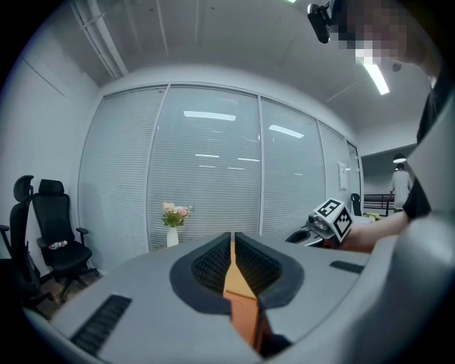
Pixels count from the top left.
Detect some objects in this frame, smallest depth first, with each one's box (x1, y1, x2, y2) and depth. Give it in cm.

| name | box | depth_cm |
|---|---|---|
| pink flower bouquet | [161, 202, 194, 228] | 56.3 |
| white vase | [167, 227, 178, 247] | 58.9 |

